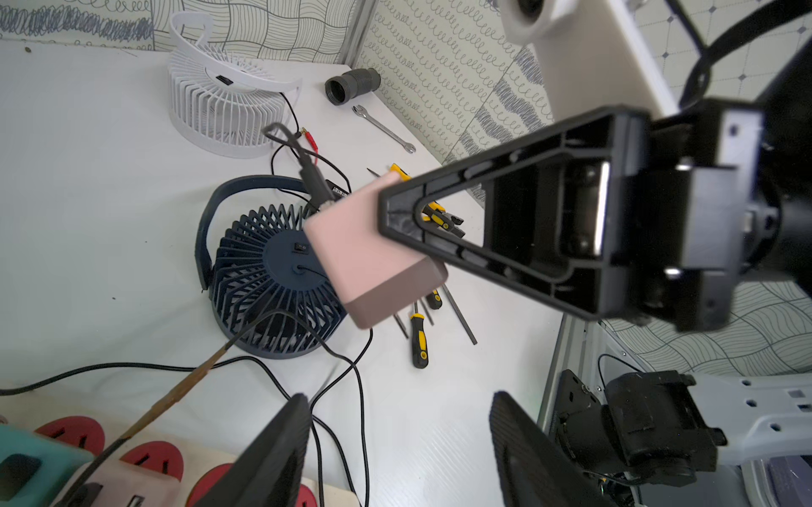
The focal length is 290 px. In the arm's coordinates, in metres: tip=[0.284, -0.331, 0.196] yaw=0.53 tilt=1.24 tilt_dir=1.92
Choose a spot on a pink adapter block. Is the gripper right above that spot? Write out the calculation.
Pink adapter block: at (365, 254)
Spot straight below the gripper: (289, 470)
Gap right in the picture ~ -0.023 m (measured parallel to the ground, though from here the point appears right of the landing spot)
Gap up in the picture ~ 0.041 m
Picture right, in the arm's axes = (cos(yaw), sin(yaw)) = (cos(0.53), sin(0.53)) = (0.863, 0.506)
Picture up, in the arm's axes = (-sin(yaw), cos(yaw)) = (-0.506, 0.863)
Move = gap right * picture right + gap up * picture up = -0.023 * (0.863, 0.506) + 0.041 * (-0.506, 0.863) = (-0.041, 0.024) m
New position = tip + move = (0.284, -0.331) + (-0.041, 0.024) = (0.243, -0.307) m
Length of the move = sqrt((-0.041)**2 + 0.024**2) = 0.048 m
Lined up (within 0.02 m)? 0.048 >= 0.02, so no
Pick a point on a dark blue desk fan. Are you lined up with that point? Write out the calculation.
Dark blue desk fan: at (272, 281)
Spot straight below the gripper: (289, 470)
Gap right in the picture ~ -0.053 m
Gap up in the picture ~ 0.111 m
Picture right, in the arm's axes = (cos(yaw), sin(yaw)) = (cos(0.53), sin(0.53)) = (0.863, 0.506)
Picture up, in the arm's axes = (-sin(yaw), cos(yaw)) = (-0.506, 0.863)
Move = gap right * picture right + gap up * picture up = -0.053 * (0.863, 0.506) + 0.111 * (-0.506, 0.863) = (-0.102, 0.069) m
New position = tip + move = (0.284, -0.331) + (-0.102, 0.069) = (0.182, -0.262) m
Length of the move = sqrt((-0.102)**2 + 0.069**2) = 0.123 m
Lined up (within 0.02 m)? 0.123 >= 0.02, so no
